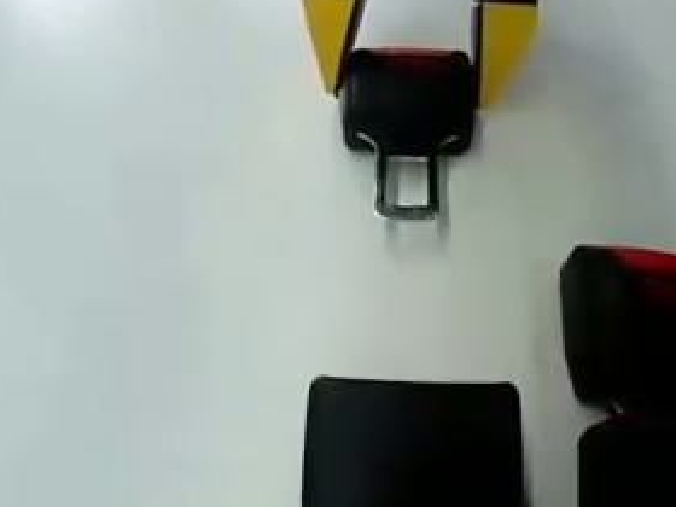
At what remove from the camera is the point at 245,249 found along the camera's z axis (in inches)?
6.93

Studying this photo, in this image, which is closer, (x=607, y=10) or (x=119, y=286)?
(x=119, y=286)

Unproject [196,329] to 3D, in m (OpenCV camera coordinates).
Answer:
(-0.046, 0.023, 0.160)

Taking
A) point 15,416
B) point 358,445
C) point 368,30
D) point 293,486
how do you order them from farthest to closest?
point 368,30 → point 15,416 → point 293,486 → point 358,445

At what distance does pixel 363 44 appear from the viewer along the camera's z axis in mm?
242

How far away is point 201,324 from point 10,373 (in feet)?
0.266

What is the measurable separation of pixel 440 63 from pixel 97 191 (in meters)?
0.149

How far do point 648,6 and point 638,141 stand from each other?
6.38 inches

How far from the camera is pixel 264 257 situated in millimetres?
173

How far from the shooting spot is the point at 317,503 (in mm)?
96

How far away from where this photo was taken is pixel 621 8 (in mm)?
266

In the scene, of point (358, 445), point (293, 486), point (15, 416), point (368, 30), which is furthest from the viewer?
point (368, 30)

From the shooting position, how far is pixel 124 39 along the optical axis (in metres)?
0.282

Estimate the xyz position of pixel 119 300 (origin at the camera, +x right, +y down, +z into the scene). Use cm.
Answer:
(-7.8, 1.3, 17.1)

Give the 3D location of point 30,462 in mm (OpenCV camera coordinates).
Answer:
(-107, 63, 141)

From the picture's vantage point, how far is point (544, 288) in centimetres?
15.6

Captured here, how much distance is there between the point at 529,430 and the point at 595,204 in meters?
0.093

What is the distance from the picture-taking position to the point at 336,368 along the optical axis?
0.148 m

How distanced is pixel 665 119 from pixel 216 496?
24.3 cm

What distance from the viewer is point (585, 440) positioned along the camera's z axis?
110mm

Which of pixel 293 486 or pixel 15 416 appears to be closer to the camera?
pixel 293 486

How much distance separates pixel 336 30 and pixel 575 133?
4.19 inches

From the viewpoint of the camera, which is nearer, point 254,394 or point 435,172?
point 254,394
